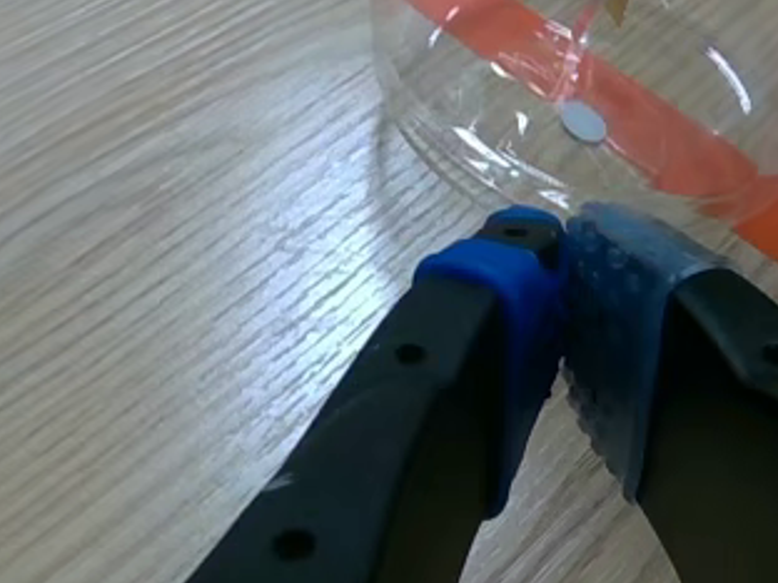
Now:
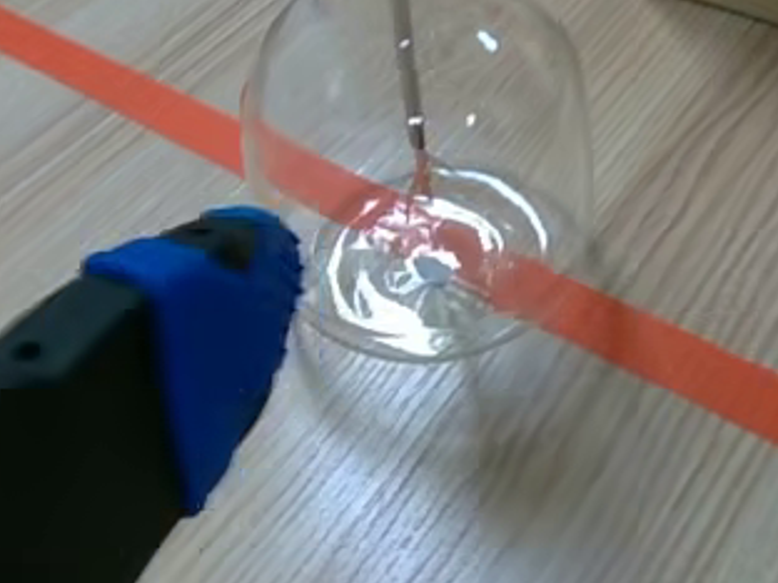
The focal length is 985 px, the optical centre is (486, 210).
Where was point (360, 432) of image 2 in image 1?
hidden
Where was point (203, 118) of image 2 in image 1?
out of view
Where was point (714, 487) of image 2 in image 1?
out of view
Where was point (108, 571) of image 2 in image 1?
on the gripper
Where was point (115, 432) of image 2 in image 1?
on the gripper
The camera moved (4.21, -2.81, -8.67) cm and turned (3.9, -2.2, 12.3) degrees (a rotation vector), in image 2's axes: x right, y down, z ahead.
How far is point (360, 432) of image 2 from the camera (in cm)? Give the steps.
In image 1: hidden, so can't triangulate
Estimated depth ≈ 26.4 cm
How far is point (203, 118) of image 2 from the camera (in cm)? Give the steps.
In image 1: out of view, so can't triangulate
Estimated depth ≈ 35.6 cm
